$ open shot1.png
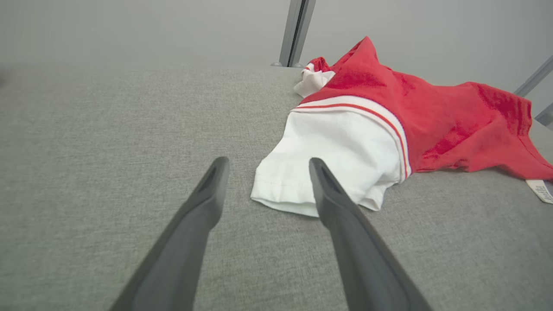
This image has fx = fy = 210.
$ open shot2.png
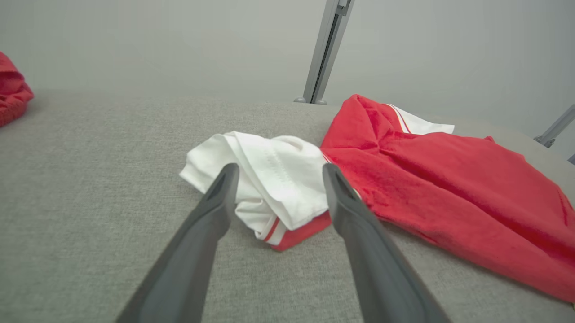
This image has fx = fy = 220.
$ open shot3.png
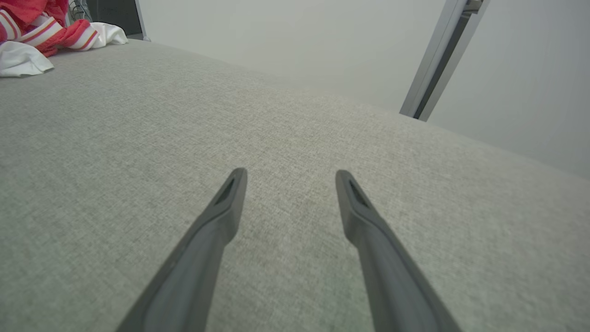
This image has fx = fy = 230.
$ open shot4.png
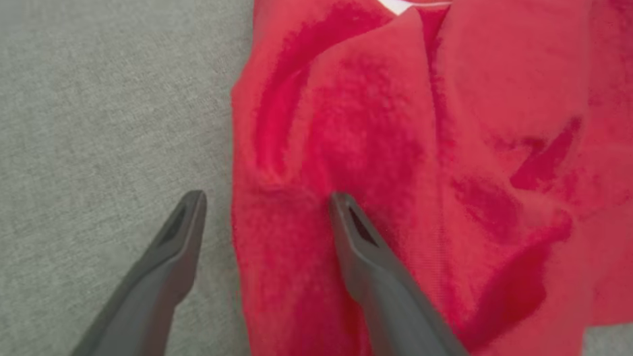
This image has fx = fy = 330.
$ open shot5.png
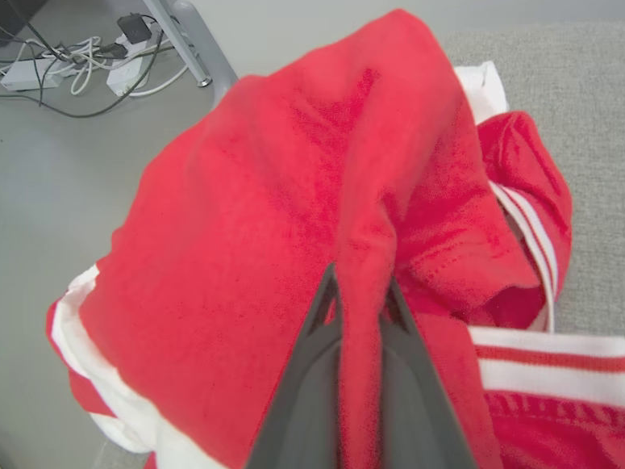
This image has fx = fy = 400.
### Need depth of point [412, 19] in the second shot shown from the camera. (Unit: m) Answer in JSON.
{"estimate_m": 0.560}

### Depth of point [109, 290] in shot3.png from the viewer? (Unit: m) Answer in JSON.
{"estimate_m": 0.084}

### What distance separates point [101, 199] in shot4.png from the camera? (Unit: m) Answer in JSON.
{"estimate_m": 0.115}

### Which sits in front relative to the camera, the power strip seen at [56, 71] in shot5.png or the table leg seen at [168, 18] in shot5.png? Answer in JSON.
{"estimate": "table leg"}

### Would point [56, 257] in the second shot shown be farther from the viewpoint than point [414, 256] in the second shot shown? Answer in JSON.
{"estimate": false}

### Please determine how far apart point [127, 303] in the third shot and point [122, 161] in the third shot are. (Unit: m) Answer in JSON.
{"estimate_m": 0.090}

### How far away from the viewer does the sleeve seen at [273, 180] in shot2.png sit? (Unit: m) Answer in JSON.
{"estimate_m": 0.141}

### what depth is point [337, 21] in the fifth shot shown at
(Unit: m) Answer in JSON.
{"estimate_m": 0.570}

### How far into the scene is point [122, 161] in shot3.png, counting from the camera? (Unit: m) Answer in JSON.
{"estimate_m": 0.138}

